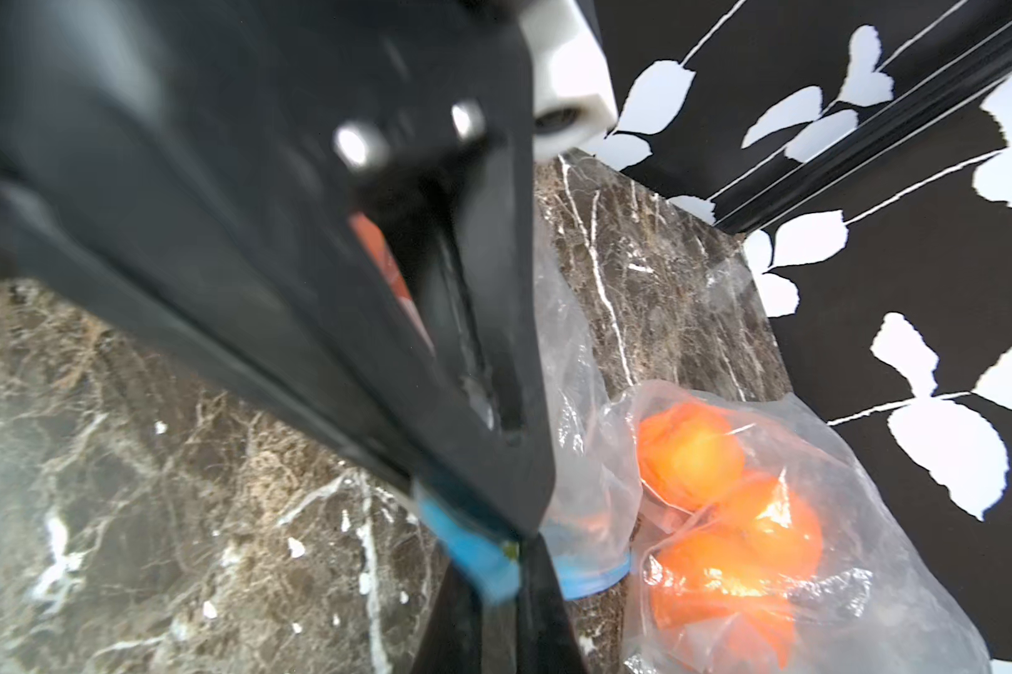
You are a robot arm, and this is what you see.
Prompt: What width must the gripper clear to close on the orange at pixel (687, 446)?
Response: 68 mm

